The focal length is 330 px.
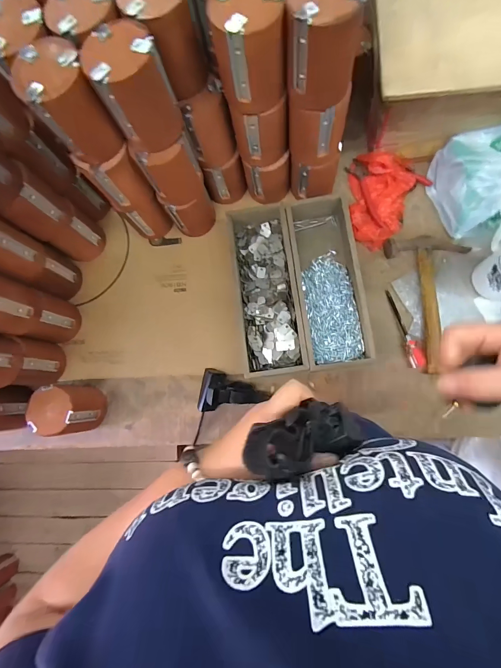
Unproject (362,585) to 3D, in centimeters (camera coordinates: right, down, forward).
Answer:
(5.2, 11.6, 15.1)

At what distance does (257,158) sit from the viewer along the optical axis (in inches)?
19.87

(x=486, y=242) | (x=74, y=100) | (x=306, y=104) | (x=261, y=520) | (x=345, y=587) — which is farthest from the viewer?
(x=486, y=242)

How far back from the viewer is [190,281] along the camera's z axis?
0.61 m

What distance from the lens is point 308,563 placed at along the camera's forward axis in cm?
16.4

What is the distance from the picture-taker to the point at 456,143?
53.6 centimetres

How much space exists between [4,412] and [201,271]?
411 mm

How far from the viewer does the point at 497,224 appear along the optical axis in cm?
53.5

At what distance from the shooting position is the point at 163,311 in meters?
0.61

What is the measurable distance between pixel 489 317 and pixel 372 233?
242mm

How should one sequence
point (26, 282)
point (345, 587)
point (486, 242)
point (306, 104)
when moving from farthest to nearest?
point (486, 242) → point (26, 282) → point (306, 104) → point (345, 587)

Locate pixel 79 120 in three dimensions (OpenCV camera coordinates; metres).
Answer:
(-0.198, -0.247, 0.380)

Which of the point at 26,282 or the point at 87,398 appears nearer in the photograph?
the point at 26,282

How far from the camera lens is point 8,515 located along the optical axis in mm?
1235

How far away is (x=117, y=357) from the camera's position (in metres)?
0.60

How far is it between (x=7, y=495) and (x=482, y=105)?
1742mm

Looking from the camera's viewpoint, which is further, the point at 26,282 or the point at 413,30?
the point at 26,282

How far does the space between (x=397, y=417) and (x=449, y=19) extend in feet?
1.80

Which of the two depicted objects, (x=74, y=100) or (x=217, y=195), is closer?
(x=74, y=100)

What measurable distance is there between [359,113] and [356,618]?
2.287 ft

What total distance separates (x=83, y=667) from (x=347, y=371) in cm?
48.3

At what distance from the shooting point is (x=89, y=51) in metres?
0.34

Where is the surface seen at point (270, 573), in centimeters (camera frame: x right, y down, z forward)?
(1.0, 11.9, 16.3)
